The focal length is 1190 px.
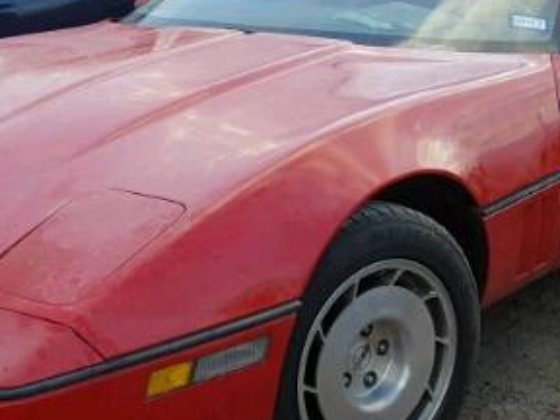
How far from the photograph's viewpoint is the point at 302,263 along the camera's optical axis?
2294 mm

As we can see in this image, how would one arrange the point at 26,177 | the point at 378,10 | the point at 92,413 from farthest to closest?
the point at 378,10, the point at 26,177, the point at 92,413

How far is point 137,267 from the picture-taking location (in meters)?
2.09

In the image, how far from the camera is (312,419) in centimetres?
251

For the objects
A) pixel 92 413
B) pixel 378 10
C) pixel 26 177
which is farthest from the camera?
pixel 378 10

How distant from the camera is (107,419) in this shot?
2041mm

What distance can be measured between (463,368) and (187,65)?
101 centimetres

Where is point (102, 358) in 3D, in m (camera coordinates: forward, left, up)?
(2.01, 0.30, -0.25)

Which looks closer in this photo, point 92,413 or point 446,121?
point 92,413

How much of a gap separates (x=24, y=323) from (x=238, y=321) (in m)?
0.40

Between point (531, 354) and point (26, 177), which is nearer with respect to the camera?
point (26, 177)

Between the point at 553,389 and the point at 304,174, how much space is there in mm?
1247

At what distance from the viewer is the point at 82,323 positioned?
2.01 meters

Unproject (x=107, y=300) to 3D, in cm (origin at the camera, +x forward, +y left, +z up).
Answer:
(205, 30, -16)

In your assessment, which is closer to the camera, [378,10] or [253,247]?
[253,247]

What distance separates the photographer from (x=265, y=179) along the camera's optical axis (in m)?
2.31

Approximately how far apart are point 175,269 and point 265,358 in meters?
0.27

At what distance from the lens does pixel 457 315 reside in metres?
2.75

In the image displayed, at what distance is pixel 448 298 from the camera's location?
2.72m

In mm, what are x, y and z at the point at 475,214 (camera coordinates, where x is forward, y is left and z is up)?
(2850, -462, -12)

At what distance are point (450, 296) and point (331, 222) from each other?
483 mm

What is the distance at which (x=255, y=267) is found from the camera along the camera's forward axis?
2225 mm

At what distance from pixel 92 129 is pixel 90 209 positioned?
0.36 metres
